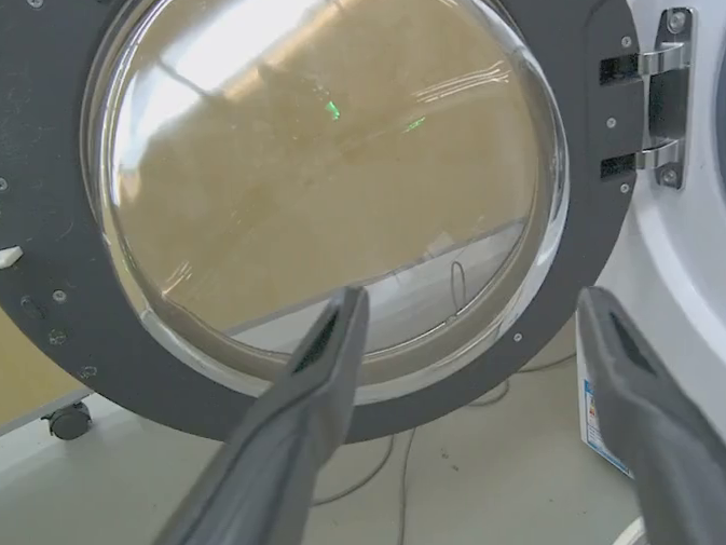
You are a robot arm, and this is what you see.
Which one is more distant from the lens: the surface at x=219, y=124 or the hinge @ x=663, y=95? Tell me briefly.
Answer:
The hinge @ x=663, y=95 is further.
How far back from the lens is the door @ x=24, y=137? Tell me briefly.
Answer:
Roughly 336 millimeters.
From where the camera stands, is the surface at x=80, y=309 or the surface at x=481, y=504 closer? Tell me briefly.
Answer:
The surface at x=80, y=309 is closer.
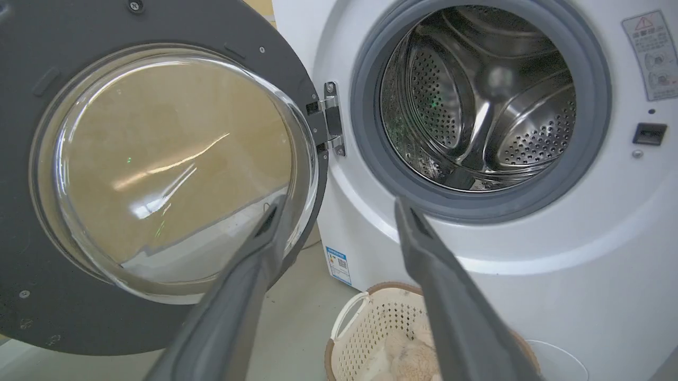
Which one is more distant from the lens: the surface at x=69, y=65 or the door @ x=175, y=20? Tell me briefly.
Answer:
The door @ x=175, y=20 is further.
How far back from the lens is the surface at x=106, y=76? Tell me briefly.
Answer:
Roughly 289 millimeters.
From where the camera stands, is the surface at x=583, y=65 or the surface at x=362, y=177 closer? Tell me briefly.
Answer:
The surface at x=583, y=65 is closer.
